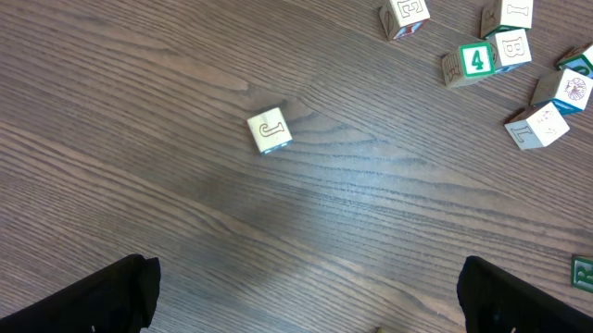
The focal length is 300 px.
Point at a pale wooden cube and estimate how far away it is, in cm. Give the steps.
Location: (269, 128)
Edges: (262, 113), (277, 148)
Span in the image = sqrt((277 - 262)**2 + (148 - 113)**2) = 38 px
Physical span ~ 3.2 cm
Depth = focal length * physical span / span in the image = 300 * 3.2 / 38 = 25.3 cm
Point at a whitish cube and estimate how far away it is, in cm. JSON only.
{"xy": [507, 15], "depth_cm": 27.2}
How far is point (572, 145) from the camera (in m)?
0.303
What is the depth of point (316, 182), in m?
0.286
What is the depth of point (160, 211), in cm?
27.6
